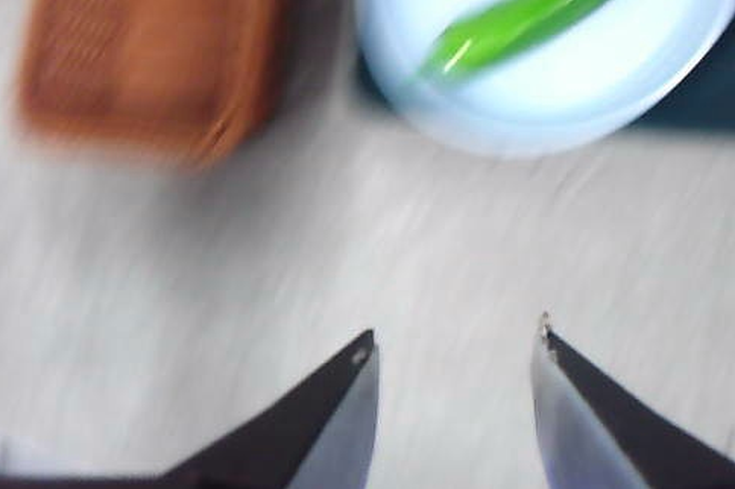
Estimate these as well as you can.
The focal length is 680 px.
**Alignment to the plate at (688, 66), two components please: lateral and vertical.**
4.1 in right, 0.9 in up.

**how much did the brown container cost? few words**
Can't tell from the photo.

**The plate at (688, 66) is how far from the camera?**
12.3 in.

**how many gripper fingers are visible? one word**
Two

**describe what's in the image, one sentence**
A blurry view of a pale surface with two gripper fingers at the bottom, a brown basket-like container at top left, and a white dish holding a shiny green item at top right.

